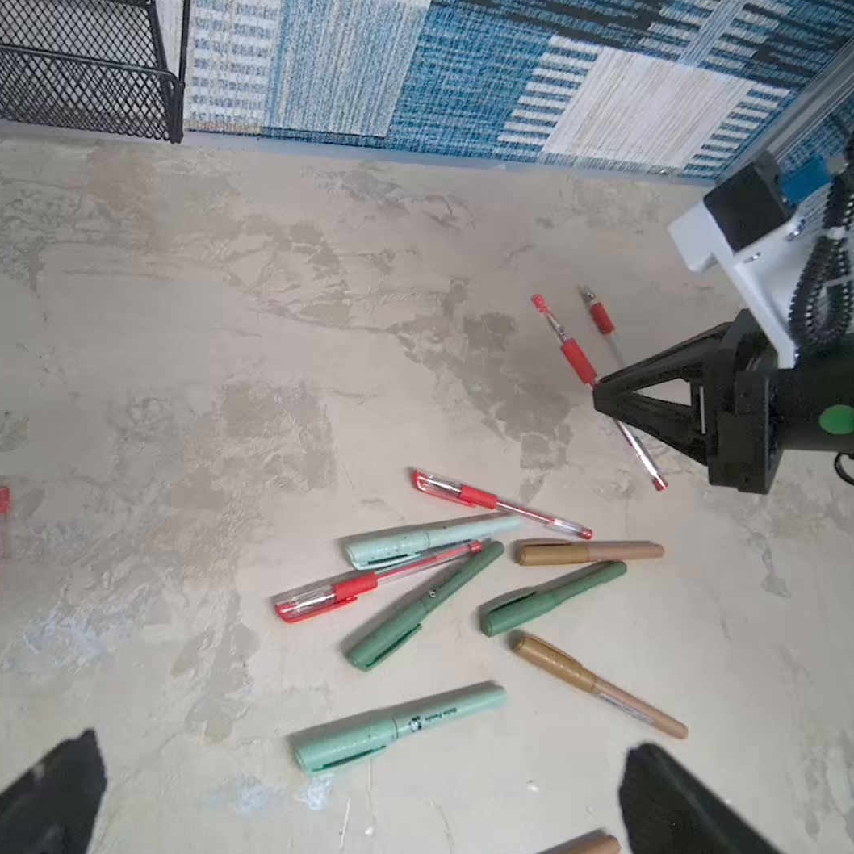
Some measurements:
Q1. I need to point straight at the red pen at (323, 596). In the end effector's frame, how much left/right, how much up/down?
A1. left by 2 cm, then down by 13 cm

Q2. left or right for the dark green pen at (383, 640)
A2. right

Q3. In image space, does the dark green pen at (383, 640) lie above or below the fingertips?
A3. above

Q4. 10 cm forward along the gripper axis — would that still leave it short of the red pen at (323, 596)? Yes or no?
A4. yes

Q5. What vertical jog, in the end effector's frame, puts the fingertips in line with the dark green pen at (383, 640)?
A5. down by 15 cm

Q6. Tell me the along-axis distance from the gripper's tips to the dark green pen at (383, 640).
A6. 19 cm

